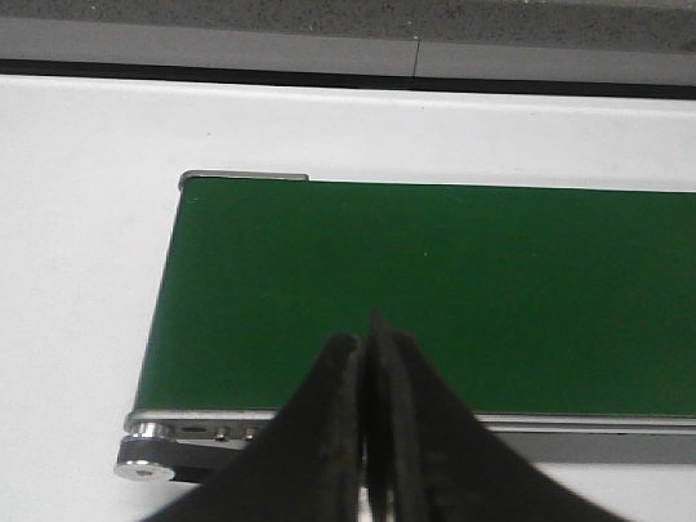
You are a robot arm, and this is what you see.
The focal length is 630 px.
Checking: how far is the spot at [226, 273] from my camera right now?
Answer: 14.1 inches
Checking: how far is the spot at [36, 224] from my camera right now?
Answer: 17.8 inches
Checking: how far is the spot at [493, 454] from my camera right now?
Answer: 2.8 inches
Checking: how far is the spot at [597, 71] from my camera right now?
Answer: 21.5 inches
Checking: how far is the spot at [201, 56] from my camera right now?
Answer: 21.0 inches
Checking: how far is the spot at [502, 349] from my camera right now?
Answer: 13.3 inches
